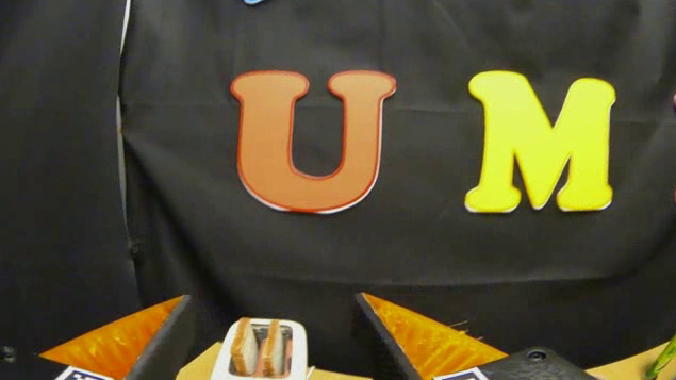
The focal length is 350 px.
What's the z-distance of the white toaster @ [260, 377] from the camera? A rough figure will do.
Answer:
~0.41 m
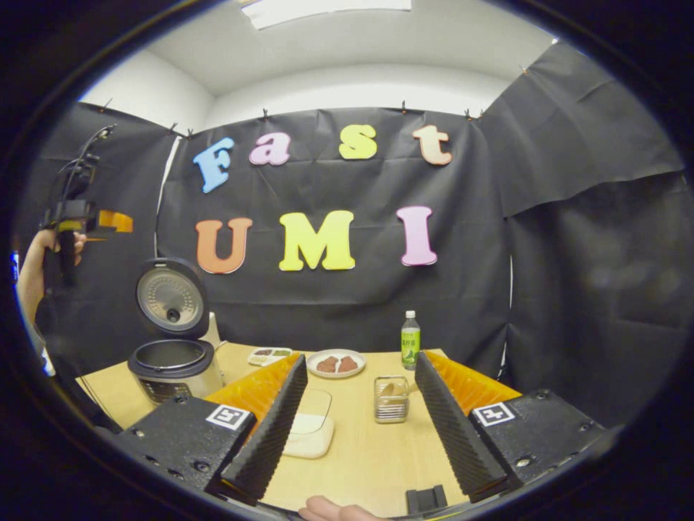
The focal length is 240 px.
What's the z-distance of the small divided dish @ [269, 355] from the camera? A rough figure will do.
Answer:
~0.79 m
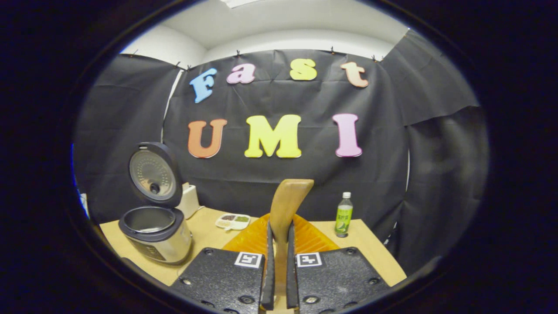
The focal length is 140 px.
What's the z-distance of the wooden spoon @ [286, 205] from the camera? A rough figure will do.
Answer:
~0.11 m
